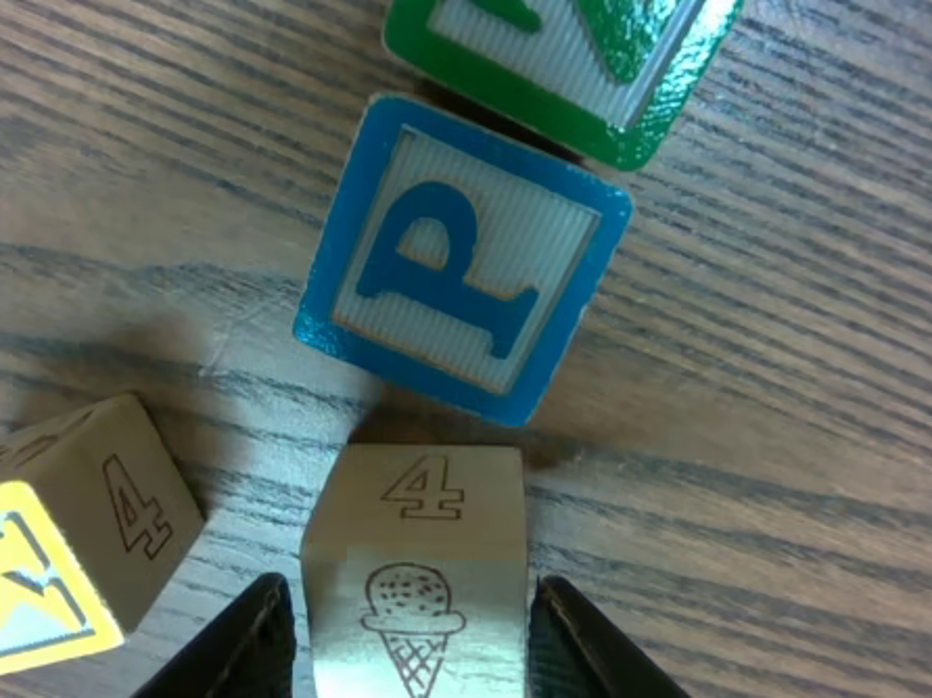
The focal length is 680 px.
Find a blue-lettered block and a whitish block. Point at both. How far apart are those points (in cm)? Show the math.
Blue-lettered block: at (471, 235), depth ≈ 7.2 cm
Whitish block: at (416, 531), depth ≈ 9.1 cm
Offset across the image ≈ 3.7 cm
Depth offset = 9.1 - 7.2 = 1.9 cm
Distance = √(offset across the image² + depth offset²) = √(3.7² + 1.9²) = 4.2 cm
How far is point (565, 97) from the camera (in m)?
0.067
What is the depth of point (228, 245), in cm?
10.7
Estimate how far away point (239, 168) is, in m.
0.103
